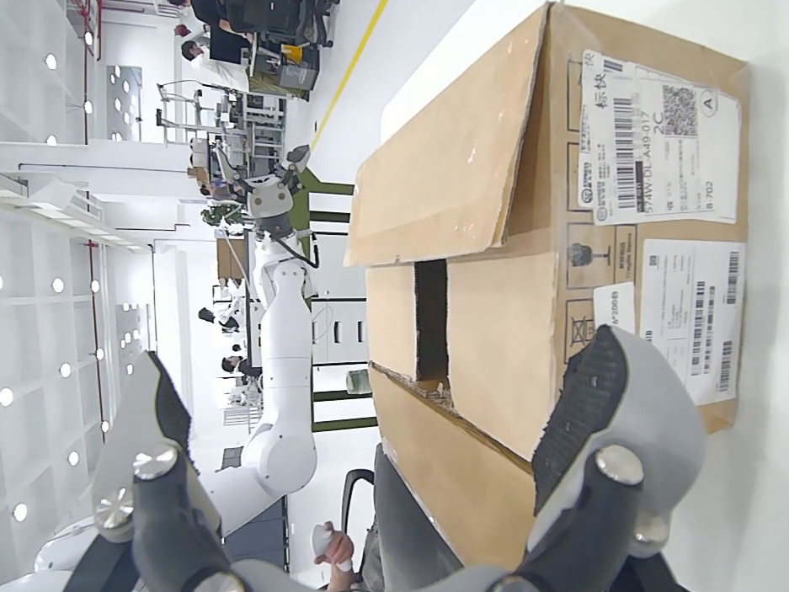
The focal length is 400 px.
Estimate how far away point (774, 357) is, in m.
0.23
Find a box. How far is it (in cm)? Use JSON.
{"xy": [493, 277], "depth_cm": 24.6}
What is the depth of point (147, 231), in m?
6.84
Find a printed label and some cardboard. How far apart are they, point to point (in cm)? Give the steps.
Printed label: at (690, 286), depth ~ 22.9 cm
Cardboard: at (474, 184), depth ~ 23.0 cm
Gap in the image plane ~ 14.4 cm
Depth gap = 23.0 - 22.9 = 0.1 cm
Total distance = sqrt(gap in the image plane**2 + depth gap**2) = sqrt(14.4**2 + 0.1**2) = 14.4 cm
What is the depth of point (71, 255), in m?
6.56
